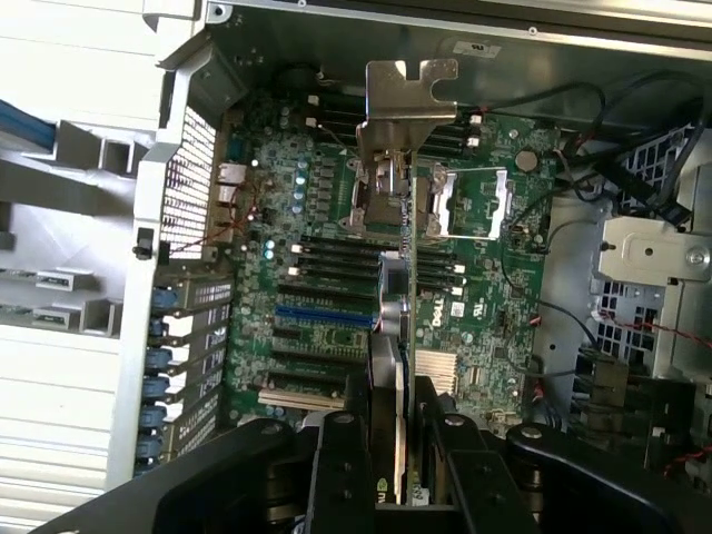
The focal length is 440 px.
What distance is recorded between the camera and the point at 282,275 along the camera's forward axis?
0.41 meters

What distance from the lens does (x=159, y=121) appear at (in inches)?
10.84

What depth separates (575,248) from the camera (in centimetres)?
41.5

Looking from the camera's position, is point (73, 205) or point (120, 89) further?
point (120, 89)

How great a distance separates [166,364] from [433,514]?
263mm

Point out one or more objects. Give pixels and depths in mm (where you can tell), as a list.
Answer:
- motherboard (480, 324): 406 mm
- silver end bracket (409, 95)
- gpu (392, 333): 155 mm

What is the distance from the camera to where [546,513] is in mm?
97

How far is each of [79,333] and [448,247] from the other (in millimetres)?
366

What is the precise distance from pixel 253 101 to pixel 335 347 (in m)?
0.24

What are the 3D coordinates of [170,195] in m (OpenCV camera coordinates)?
(-0.121, -0.050, 0.286)

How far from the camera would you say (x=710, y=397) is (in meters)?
0.31

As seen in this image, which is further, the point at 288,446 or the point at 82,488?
the point at 82,488

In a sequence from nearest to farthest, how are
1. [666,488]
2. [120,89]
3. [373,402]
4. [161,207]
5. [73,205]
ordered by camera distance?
[666,488], [373,402], [161,207], [73,205], [120,89]

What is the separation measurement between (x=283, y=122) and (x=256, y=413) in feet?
0.90

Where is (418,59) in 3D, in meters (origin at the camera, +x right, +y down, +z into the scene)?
(0.047, -0.156, 0.320)

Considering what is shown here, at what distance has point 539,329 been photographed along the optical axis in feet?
1.37

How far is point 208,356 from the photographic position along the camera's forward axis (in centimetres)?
36.5

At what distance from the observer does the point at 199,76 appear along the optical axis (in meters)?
0.28
